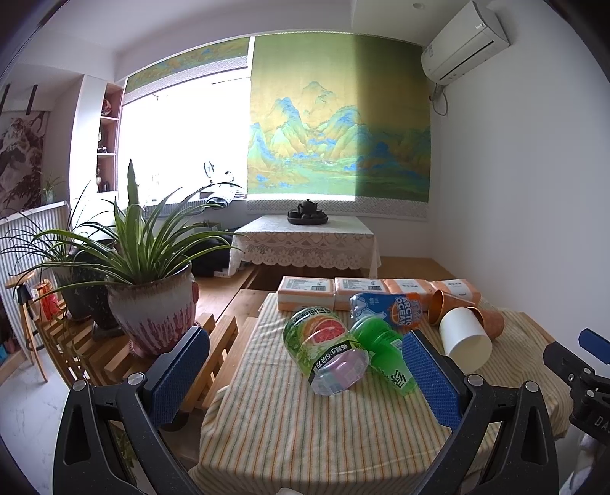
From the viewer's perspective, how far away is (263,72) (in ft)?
4.62

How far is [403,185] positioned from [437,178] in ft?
1.05

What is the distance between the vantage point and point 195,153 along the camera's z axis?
7.416ft

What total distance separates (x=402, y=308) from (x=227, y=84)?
283.5 cm

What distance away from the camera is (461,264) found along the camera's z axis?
1344mm

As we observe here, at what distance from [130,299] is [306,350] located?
0.24 meters

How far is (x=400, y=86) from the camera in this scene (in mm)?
1376

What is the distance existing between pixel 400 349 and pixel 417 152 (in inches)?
69.91

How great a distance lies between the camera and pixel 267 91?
147.1 cm

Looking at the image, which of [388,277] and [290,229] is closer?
[290,229]

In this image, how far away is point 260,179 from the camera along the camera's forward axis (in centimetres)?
171.5

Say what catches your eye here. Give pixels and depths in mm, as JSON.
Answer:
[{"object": "white cup", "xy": [464, 338], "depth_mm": 253}]

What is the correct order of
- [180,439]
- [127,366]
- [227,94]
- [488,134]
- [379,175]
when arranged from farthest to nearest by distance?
1. [227,94]
2. [379,175]
3. [488,134]
4. [127,366]
5. [180,439]

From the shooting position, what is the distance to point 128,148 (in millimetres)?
2137

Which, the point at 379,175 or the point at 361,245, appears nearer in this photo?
the point at 361,245

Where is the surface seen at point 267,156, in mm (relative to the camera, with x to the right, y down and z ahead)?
(-296, -785, 1654)

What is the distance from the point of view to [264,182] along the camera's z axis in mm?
1723

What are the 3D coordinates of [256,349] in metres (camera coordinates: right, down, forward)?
(-0.078, 0.141, 0.344)
